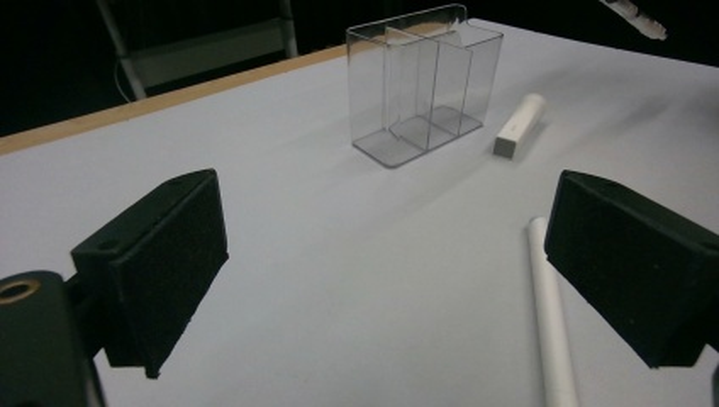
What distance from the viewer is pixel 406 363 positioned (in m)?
0.183

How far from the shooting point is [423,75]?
0.912ft

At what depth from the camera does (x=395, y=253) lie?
0.240m

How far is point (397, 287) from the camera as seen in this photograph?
220 millimetres

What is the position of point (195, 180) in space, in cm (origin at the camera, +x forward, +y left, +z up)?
(8.2, 3.7, 0.5)

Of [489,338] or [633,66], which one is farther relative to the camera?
[633,66]

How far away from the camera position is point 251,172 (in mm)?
319

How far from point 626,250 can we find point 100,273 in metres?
0.096

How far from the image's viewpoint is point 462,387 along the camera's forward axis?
0.173 m

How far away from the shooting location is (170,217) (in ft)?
0.227

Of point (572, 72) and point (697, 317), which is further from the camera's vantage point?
point (572, 72)

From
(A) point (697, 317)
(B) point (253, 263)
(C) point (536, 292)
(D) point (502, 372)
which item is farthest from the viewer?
(B) point (253, 263)

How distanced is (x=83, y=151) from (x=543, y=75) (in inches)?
20.78

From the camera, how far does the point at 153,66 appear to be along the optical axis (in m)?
1.647

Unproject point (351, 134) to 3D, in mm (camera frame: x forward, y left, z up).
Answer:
(339, 7, 63)

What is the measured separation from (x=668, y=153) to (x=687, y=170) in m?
0.026

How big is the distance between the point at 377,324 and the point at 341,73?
0.378 meters
